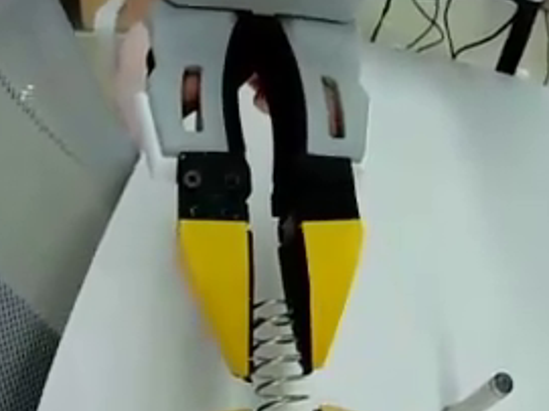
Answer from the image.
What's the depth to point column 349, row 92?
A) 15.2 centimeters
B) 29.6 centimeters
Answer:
A) 15.2 centimeters
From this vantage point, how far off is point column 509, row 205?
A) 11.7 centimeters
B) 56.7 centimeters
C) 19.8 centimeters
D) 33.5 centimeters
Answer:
D) 33.5 centimeters
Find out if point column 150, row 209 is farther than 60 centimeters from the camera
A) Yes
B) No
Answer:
B) No
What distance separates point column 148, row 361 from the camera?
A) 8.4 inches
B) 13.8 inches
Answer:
A) 8.4 inches
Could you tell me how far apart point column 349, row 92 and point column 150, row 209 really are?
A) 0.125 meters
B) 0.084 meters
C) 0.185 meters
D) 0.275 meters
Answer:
C) 0.185 meters
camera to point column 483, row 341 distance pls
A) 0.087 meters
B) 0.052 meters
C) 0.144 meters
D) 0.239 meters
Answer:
D) 0.239 meters
